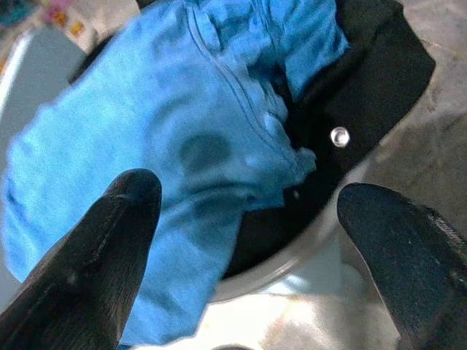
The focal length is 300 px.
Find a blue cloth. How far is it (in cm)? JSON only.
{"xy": [177, 101], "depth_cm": 17.6}
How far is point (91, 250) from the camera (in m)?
0.061
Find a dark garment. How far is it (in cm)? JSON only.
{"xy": [365, 92], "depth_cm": 21.1}
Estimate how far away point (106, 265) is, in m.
0.062
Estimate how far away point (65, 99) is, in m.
0.195
